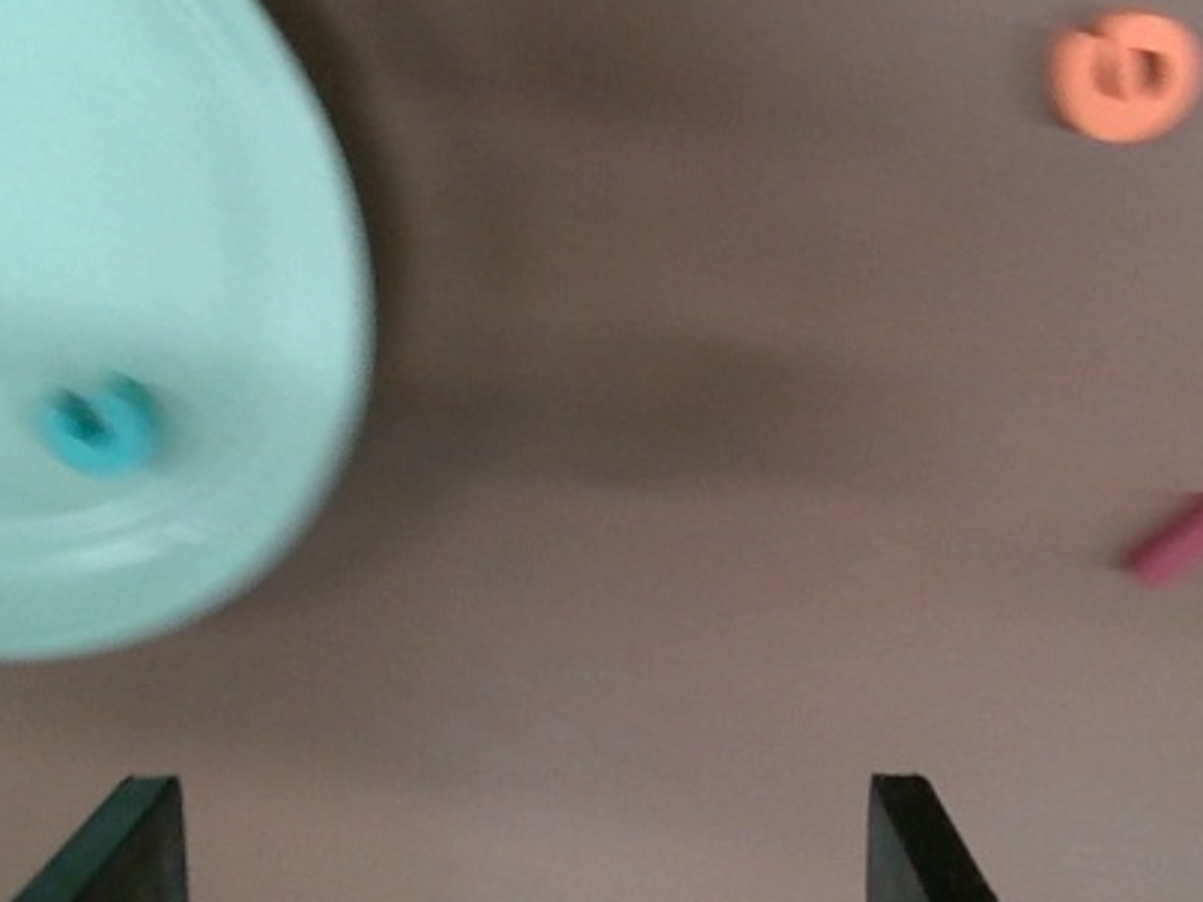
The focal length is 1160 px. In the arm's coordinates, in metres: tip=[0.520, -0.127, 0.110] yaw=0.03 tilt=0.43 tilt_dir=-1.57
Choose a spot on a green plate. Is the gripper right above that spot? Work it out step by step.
Green plate: pixel (7, 306)
Going straight down, the gripper lands at: (562, 381)
Offset right in the image ≈ -0.121 m
Offset up in the image ≈ 0.023 m
Image right, in the arm's axes = (cos(yaw), sin(yaw)) = (cos(0.03), sin(0.03)) = (1.000, 0.030)
Image up, in the arm's axes = (-sin(yaw), cos(yaw)) = (-0.030, 1.000)
Move = offset right × image right + offset up × image up = -0.121 × (1.000, 0.030) + 0.023 × (-0.030, 1.000) = (-0.122, 0.019) m
New position = tip + move = (0.520, -0.127) + (-0.122, 0.019) = (0.398, -0.108) m
Distance to move = √((-0.122)² + 0.019²) = 0.123 m
Lined up (within 0.02 m)? 0.123 ≥ 0.02, so no
